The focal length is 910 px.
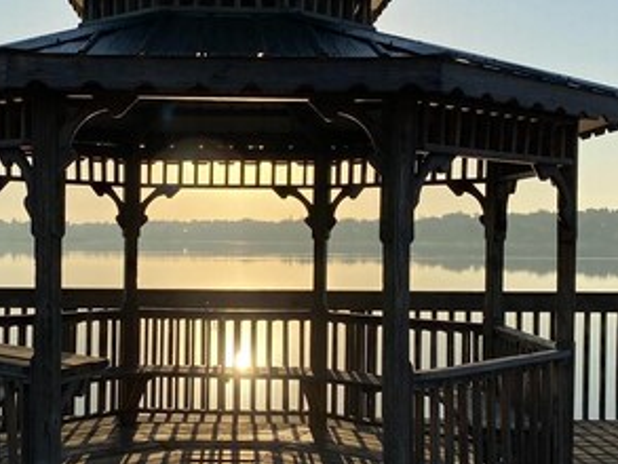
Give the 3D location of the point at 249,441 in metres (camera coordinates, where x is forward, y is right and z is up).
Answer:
(7.25, -0.48, -1.69)

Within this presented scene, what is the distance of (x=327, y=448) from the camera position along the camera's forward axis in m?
7.17

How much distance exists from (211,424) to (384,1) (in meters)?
3.83

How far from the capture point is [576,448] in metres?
7.90

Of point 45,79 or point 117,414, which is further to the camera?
point 117,414

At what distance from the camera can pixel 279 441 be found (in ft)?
24.0

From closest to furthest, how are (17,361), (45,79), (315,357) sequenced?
(45,79)
(17,361)
(315,357)

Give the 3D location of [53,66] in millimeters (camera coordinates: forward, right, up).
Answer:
(3936, -1127, 732)

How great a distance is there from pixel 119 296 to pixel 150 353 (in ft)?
2.63

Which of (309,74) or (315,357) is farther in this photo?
(315,357)

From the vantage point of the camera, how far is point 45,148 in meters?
4.12

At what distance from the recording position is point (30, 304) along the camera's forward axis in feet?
28.6

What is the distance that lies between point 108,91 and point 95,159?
3.51 meters

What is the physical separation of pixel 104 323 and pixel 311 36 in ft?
12.1

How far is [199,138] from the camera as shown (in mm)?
7658

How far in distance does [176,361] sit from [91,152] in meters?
2.14

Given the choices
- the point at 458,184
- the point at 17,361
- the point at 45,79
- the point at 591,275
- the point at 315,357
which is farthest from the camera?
the point at 591,275

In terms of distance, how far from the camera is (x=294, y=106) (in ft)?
19.2

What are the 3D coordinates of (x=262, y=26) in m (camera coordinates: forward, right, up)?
(5.37, -0.28, 1.21)

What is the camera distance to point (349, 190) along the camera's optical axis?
7.78 metres

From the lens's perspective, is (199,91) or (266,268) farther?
(266,268)

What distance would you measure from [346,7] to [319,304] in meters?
2.78

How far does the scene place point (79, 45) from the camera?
500 cm
